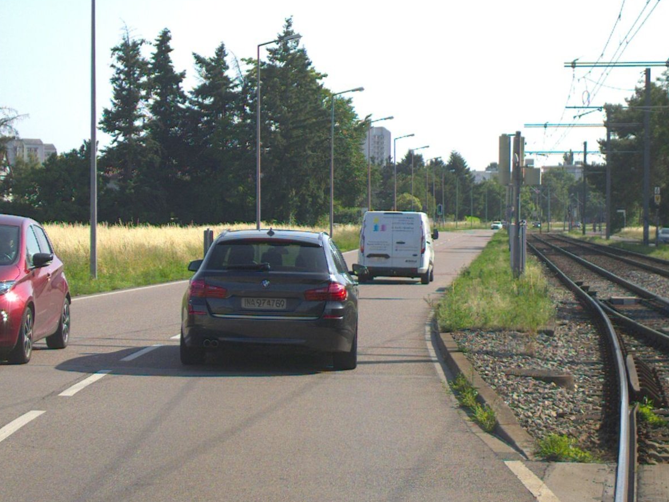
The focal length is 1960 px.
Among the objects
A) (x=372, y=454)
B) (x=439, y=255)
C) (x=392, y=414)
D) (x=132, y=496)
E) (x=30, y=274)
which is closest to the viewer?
(x=132, y=496)

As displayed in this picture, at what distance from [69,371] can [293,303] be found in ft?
7.54

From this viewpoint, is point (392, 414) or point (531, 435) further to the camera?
point (392, 414)

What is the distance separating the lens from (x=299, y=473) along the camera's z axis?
1177cm

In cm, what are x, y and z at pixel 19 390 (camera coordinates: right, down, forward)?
(-273, 120, 1691)

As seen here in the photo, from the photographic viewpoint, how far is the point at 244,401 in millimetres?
16692

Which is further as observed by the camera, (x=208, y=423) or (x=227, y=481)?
(x=208, y=423)

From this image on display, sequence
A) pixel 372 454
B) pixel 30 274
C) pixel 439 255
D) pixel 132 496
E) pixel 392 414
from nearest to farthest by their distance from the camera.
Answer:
1. pixel 132 496
2. pixel 372 454
3. pixel 392 414
4. pixel 30 274
5. pixel 439 255

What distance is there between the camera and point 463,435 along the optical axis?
14.4m

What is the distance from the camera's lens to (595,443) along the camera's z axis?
14978 mm

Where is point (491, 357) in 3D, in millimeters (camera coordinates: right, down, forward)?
(1773, 1199, 22298)

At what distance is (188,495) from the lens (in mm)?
10580

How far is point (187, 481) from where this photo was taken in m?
11.2

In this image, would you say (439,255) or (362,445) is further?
(439,255)

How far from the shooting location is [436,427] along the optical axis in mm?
14861

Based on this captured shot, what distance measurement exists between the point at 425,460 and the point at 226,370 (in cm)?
797

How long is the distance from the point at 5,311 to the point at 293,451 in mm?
8147

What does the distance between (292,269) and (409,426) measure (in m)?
4.77

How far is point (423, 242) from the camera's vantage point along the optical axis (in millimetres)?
52537

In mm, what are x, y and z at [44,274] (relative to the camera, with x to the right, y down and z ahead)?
(-3106, 244, 20848)

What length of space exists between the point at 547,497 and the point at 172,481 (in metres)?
2.12

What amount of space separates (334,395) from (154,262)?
36.5 m

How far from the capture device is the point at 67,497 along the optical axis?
10.5 meters
